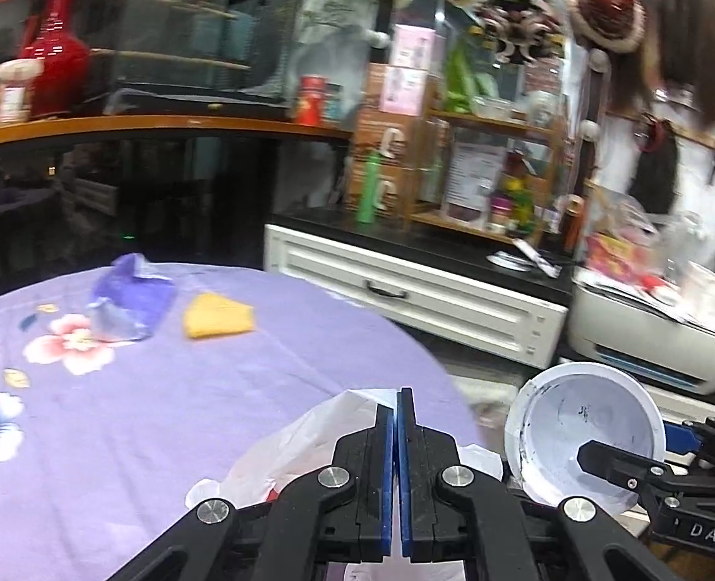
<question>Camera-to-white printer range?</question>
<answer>573 mm</answer>
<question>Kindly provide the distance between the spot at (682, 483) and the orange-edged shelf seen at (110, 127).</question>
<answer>854 mm</answer>
